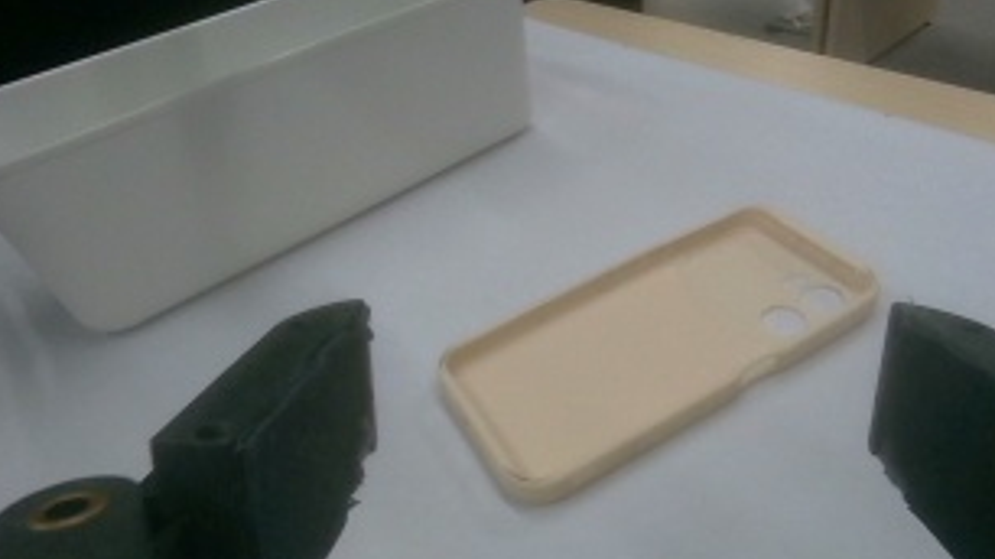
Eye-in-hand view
> Which is smaller in real life, the beige case @ (635, 352) or the long white bin @ (173, 157)? Answer in JSON.
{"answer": "beige case"}
> The beige case @ (635, 352) is the target. Which way does the long white bin @ (173, 157) have to move in the image to reach it, right or left? Answer in JSON.
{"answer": "right"}
> With the long white bin @ (173, 157) as the fixed target, is the beige case @ (635, 352) moved down or up in the image? Answer in JSON.
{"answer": "up"}
